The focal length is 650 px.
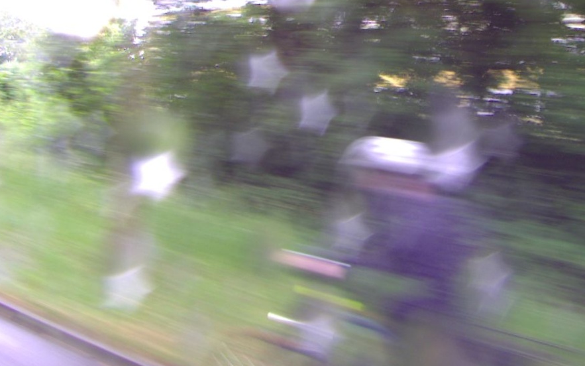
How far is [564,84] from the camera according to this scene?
7.86 meters

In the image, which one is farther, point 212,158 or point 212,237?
point 212,158

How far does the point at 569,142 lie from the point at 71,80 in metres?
10.1

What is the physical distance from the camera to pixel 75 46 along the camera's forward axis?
14314 mm

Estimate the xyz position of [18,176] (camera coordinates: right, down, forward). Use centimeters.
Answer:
(-477, -13, 1209)

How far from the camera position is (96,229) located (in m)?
8.98

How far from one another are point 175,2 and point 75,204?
3.36 meters

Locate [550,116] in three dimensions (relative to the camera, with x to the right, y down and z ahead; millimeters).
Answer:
(3300, -814, 8021)

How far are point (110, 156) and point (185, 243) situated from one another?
27.4 feet

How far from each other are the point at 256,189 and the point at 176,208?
2.81 m

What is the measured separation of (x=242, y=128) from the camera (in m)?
12.2

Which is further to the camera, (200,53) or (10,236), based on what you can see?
(200,53)

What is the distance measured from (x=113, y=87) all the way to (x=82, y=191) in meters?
4.67

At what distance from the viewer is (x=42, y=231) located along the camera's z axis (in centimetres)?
827

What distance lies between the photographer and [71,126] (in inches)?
637

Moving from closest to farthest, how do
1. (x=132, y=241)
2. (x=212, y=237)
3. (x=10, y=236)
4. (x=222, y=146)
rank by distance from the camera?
(x=132, y=241) < (x=212, y=237) < (x=10, y=236) < (x=222, y=146)

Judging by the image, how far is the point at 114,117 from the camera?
15.0 metres

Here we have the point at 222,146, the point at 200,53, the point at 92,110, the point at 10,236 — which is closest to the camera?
the point at 10,236

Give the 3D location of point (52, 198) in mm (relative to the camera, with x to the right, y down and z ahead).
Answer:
(-3680, 220, 10573)

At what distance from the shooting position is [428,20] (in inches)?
344

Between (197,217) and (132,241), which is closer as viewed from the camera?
(132,241)

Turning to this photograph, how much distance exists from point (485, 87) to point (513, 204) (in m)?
3.04

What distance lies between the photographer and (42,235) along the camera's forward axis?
816 centimetres
